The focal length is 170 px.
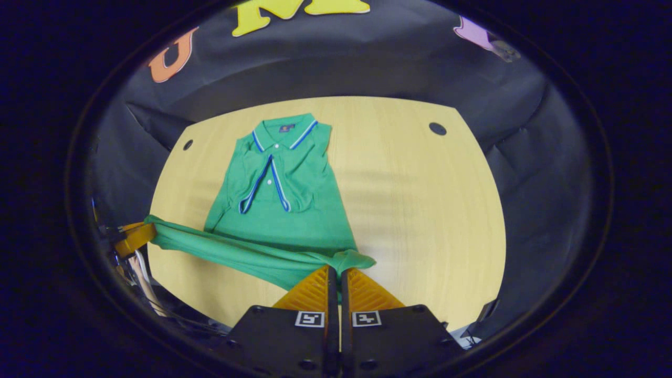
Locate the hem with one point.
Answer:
[231, 252]

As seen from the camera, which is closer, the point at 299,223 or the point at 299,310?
the point at 299,310

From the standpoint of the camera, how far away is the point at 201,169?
37.6 centimetres

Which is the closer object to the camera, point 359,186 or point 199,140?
point 359,186

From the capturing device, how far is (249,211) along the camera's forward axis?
311 millimetres

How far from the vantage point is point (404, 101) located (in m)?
0.43

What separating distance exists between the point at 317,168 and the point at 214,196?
0.882 feet

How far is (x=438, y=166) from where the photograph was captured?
1.076 feet

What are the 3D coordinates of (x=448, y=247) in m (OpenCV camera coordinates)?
(0.214, 0.116, 0.255)

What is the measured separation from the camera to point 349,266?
5.21 inches

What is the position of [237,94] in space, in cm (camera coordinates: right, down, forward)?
(-33.5, -37.8, 39.1)

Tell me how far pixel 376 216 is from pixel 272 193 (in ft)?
0.69

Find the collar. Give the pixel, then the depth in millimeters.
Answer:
(283, 131), 403 millimeters

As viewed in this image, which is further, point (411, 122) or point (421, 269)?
point (411, 122)

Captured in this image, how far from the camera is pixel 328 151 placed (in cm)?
36.4

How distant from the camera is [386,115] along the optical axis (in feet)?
1.33

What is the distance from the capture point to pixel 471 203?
0.932 ft

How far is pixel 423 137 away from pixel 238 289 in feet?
1.92

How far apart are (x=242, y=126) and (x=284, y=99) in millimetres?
170
